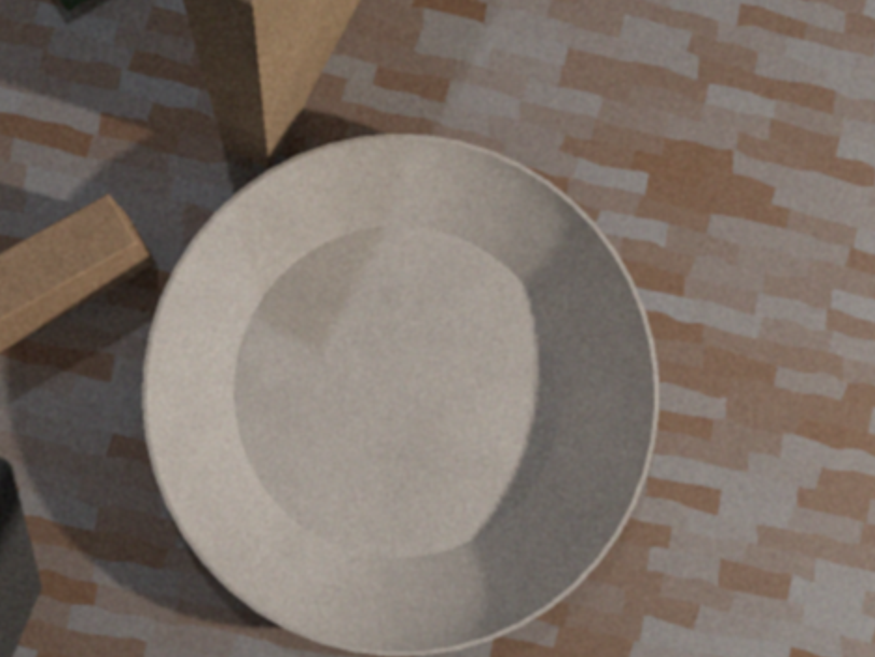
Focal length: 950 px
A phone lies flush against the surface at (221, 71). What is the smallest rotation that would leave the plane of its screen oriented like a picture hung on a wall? 0°
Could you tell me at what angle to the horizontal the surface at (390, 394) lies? 0°
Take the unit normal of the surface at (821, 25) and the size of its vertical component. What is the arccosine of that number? 0°
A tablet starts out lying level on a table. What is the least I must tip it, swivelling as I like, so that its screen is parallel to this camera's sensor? 10°
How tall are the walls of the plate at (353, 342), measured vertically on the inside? 0.027 m
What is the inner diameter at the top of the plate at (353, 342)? 0.221 m
